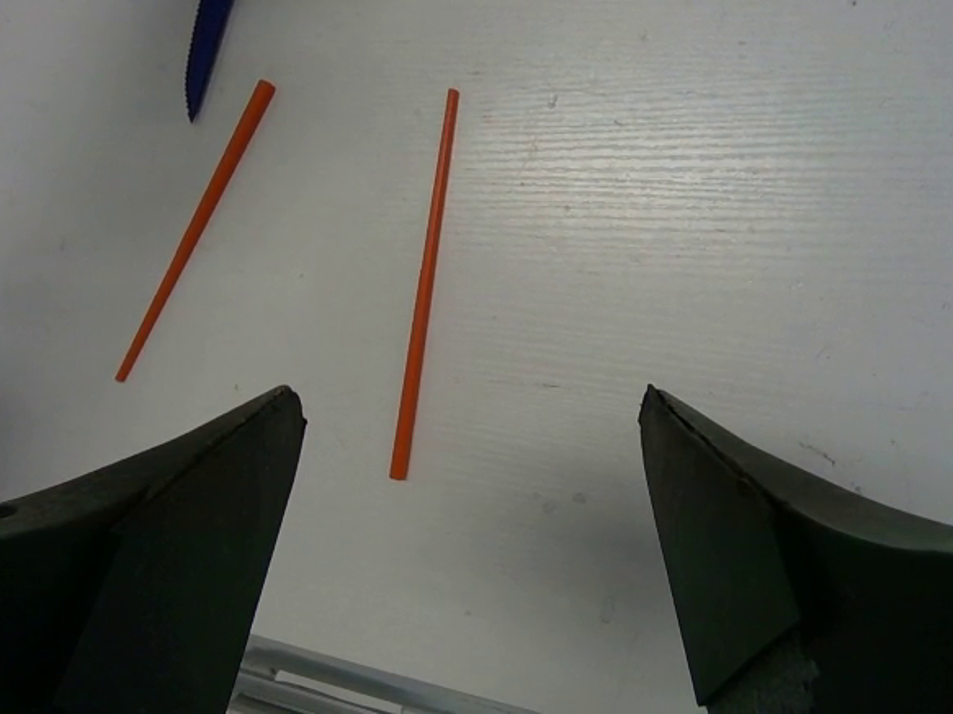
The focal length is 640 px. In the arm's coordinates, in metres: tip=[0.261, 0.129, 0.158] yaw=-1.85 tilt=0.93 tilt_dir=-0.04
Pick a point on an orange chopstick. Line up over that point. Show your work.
Orange chopstick: pixel (259, 102)
Going straight down, the gripper lands at: (580, 369)
Gap right in the image ≈ -0.166 m
Gap up in the image ≈ 0.135 m
Image right, in the arm's axes = (cos(yaw), sin(yaw)) = (cos(-1.85), sin(-1.85)) = (-0.276, -0.961)
Image up, in the arm's axes = (-sin(yaw), cos(yaw)) = (0.961, -0.276)
Move = gap right * image right + gap up * image up = -0.166 * (-0.276, -0.961) + 0.135 * (0.961, -0.276) = (0.176, 0.122) m
Target = tip + move = (0.261, 0.129) + (0.176, 0.122) = (0.437, 0.251) m
Length of the move = sqrt(0.176^2 + 0.122^2) = 0.214 m
Already lined up (within 0.02 m)? 0.214 >= 0.02, so no
